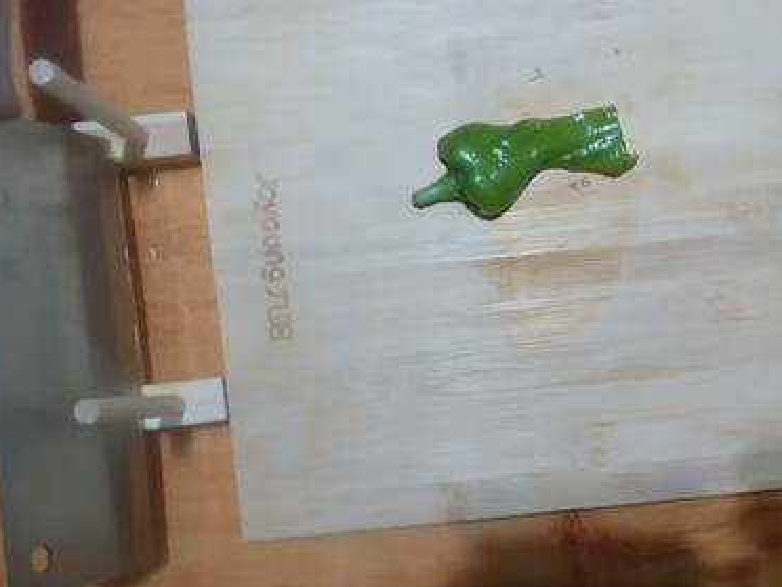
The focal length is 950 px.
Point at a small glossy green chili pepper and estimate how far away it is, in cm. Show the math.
Location: (495, 156)
Edges: (443, 176), (629, 152)
Apparent size = sqrt((629 - 443)^2 + (176 - 152)^2) = 188 px
True size ≈ 7.8 cm
Distance = focal length * true size / apparent size = 950 * 7.8 / 188 = 39.4 cm
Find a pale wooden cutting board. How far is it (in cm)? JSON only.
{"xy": [709, 327], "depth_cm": 41.0}
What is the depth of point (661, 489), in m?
0.415
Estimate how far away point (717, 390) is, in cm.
41.1
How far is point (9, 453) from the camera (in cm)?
33.5
